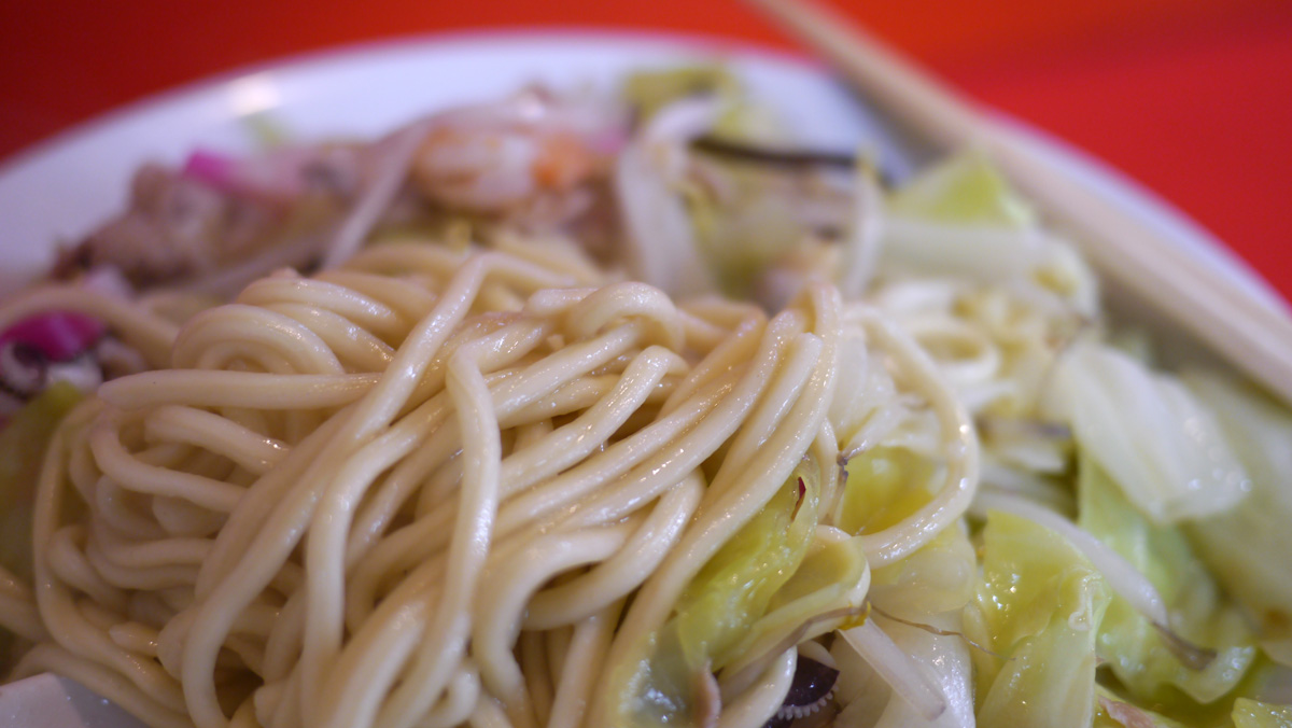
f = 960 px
Input: I'm about to grab the shrimp. How wide is it? Give it in cm.
Output: 2.1 centimeters
Input: Camera distance of the shrimp? Give it in cm.
Output: 18.5 centimeters
Input: Compute the real length of the shrimp. Give it in cm.
Output: 4.3 centimeters
